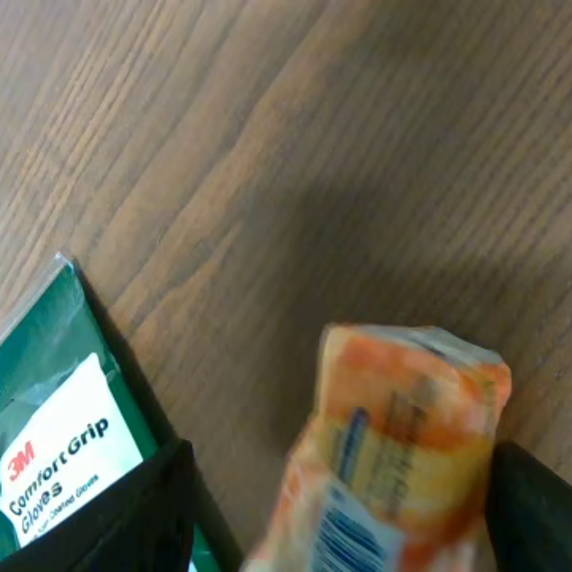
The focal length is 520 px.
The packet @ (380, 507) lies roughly 0.017 m from the fingertips.
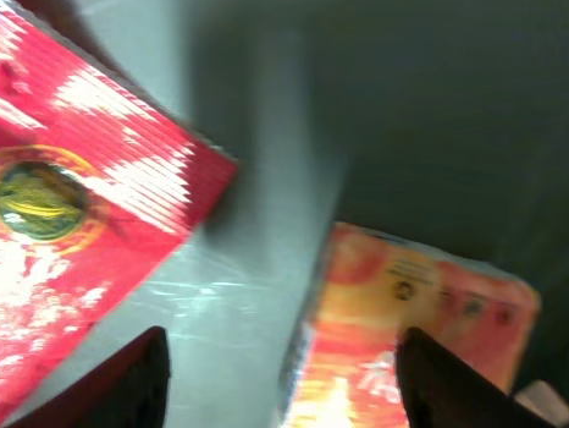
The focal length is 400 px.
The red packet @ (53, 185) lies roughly 0.067 m from the fingertips.
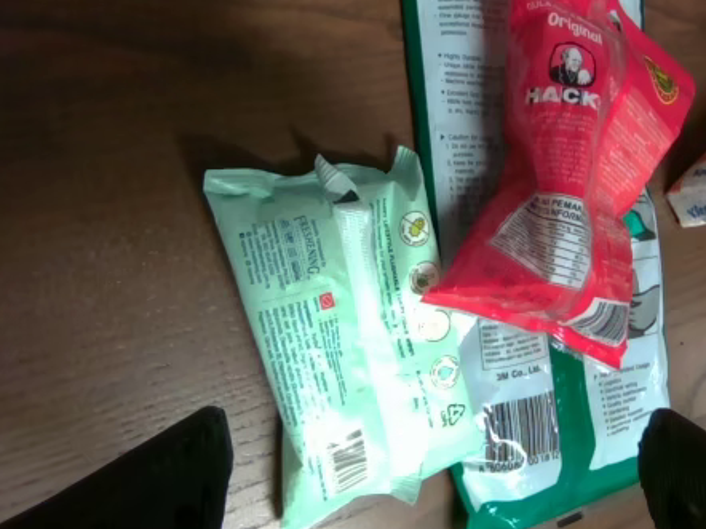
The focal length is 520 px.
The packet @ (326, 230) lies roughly 0.096 m from the fingertips.
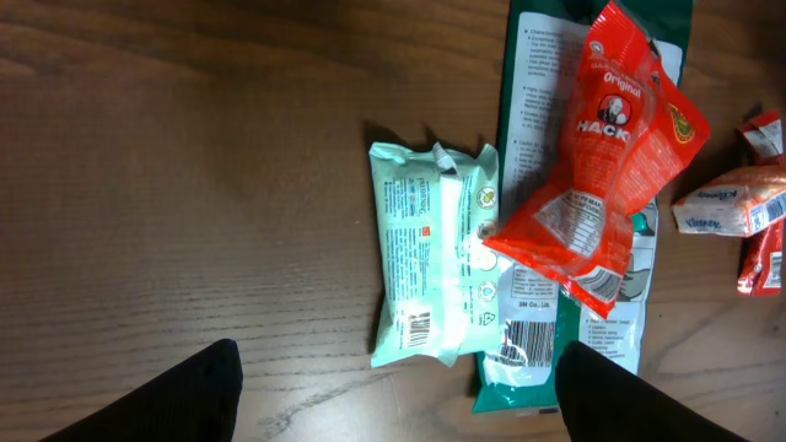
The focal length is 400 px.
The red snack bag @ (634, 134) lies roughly 0.195 m from the fingertips.
